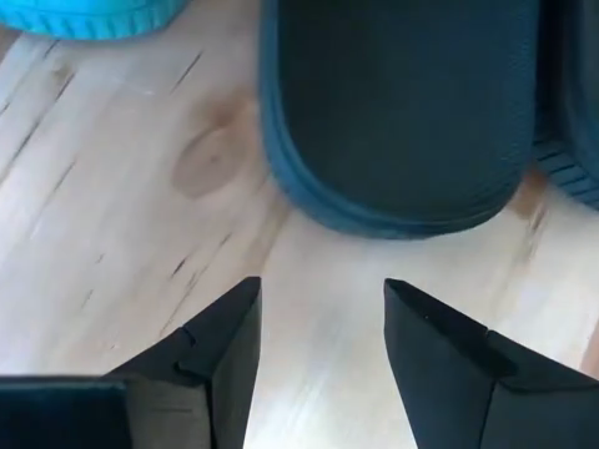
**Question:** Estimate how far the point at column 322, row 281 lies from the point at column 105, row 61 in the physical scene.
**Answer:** The distance is about 9.8 centimeters.

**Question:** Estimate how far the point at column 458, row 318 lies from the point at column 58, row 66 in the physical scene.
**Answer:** The distance is about 13.1 centimeters.

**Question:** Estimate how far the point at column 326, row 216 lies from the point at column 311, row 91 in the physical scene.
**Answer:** The distance is about 3.7 centimeters.

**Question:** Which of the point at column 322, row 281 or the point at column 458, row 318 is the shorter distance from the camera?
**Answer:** The point at column 458, row 318 is closer to the camera.

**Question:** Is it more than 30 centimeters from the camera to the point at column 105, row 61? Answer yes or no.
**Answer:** no

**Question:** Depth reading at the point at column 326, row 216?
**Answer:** It's roughly 12.4 centimeters from the lens.

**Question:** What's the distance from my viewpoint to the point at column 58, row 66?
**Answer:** About 12.1 centimeters.

